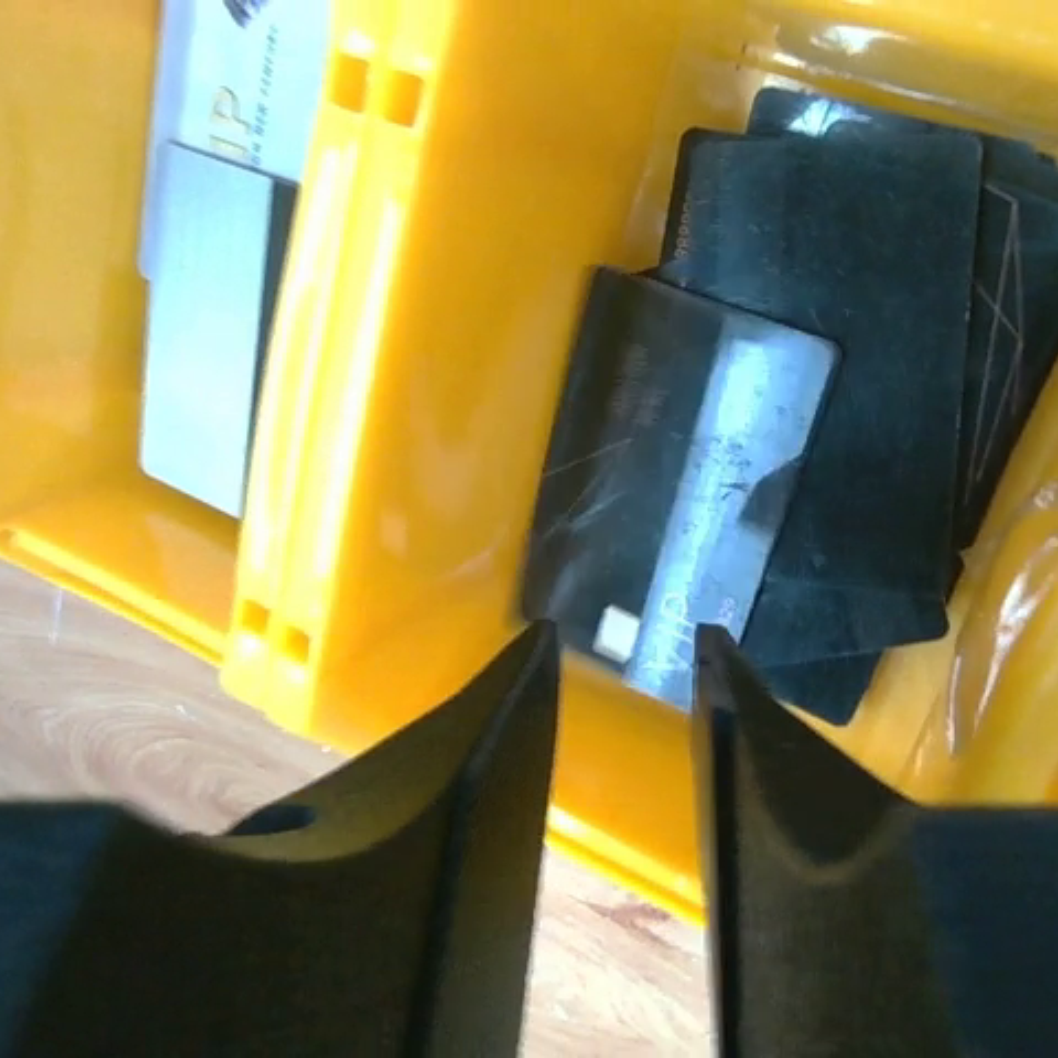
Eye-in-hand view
Am I right that the black card located at (697, 384) is wider than 3 in? (Y/N) -> N.
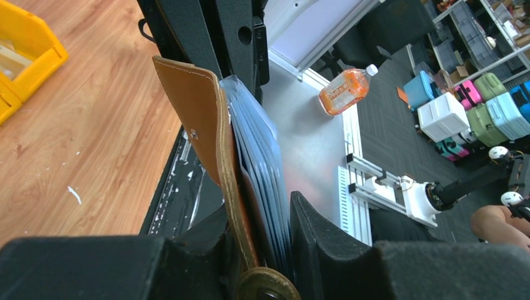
Am I right that the orange bottle is wider than 6 in? (Y/N) -> N.
